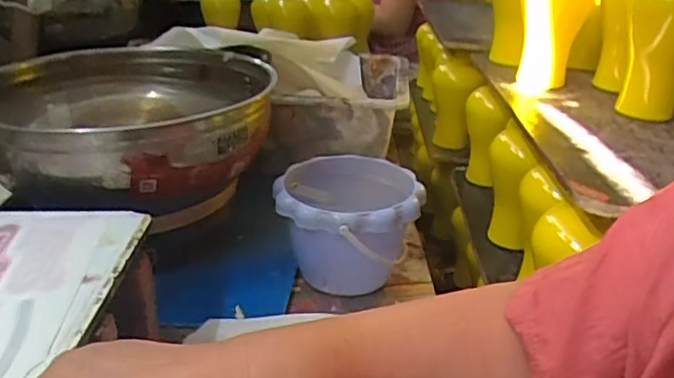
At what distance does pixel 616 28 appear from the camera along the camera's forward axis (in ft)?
2.74

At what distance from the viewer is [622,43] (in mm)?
847

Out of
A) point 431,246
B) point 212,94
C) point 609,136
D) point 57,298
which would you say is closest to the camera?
point 57,298

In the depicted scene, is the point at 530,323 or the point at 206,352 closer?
the point at 206,352

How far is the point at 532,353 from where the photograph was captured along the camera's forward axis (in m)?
0.34

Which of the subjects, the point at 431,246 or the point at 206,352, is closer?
the point at 206,352

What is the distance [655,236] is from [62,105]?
2.786ft

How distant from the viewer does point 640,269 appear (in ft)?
0.90

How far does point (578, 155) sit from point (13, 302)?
1.736 feet

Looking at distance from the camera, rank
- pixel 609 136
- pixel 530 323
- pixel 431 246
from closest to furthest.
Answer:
pixel 530 323
pixel 609 136
pixel 431 246

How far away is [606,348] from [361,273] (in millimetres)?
350

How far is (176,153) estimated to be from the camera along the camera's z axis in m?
0.56

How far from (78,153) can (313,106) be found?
392 mm

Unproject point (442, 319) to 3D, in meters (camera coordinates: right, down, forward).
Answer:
(0.062, 0.077, 0.354)

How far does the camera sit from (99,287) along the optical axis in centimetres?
42.2

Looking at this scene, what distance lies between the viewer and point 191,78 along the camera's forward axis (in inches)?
32.92

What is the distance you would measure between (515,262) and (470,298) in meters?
0.52

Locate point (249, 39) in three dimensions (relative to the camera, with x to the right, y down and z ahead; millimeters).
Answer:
(-124, -213, 845)

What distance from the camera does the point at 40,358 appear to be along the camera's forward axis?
357mm

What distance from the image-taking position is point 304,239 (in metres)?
0.60

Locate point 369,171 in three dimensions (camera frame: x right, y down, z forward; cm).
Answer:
(3.8, -2.0, 69.5)

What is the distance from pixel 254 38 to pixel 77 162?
0.37 m

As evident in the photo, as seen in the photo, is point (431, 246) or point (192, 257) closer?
point (192, 257)
